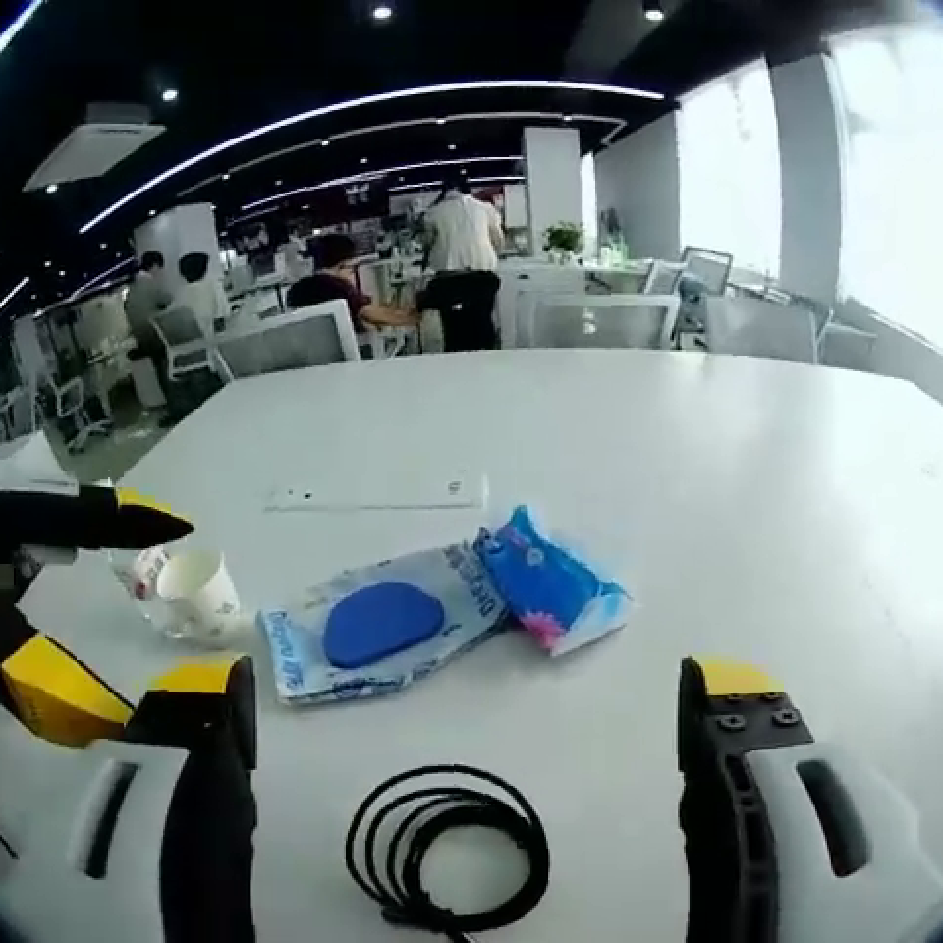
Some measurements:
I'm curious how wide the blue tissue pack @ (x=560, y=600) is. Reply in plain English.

0.071 m, roughly.

